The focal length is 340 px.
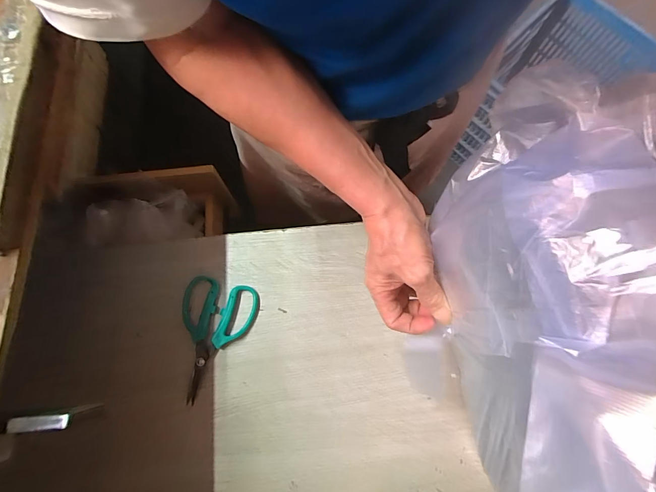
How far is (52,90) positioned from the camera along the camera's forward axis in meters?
0.318

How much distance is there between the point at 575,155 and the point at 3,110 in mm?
409

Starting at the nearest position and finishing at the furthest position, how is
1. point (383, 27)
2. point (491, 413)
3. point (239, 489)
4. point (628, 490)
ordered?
point (628, 490)
point (383, 27)
point (491, 413)
point (239, 489)

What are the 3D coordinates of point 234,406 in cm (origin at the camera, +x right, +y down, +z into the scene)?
(-11.8, 20.2, 43.3)

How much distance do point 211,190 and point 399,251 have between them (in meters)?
0.411

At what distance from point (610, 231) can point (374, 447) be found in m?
0.378

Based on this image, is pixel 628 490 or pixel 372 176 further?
pixel 372 176

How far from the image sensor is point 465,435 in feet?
1.401

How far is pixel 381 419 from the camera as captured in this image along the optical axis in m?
0.433

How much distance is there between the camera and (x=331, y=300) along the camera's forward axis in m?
0.467

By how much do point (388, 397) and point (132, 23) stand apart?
45.5 centimetres

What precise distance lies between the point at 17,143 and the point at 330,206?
1.400ft

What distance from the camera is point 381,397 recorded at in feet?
1.435

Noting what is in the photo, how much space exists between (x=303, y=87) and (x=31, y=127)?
0.236 meters

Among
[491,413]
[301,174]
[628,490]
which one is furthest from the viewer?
[301,174]

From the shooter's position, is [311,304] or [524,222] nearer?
[524,222]

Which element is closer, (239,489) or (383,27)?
(383,27)

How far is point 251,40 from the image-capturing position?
28.9 centimetres

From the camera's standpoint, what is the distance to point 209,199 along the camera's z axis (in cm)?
59.2

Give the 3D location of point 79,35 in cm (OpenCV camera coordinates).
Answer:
(-17.9, -15.2, 24.8)

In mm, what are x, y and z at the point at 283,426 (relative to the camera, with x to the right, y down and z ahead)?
(-56, 223, 426)

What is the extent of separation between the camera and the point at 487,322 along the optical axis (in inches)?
9.52

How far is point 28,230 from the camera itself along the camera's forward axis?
0.953ft
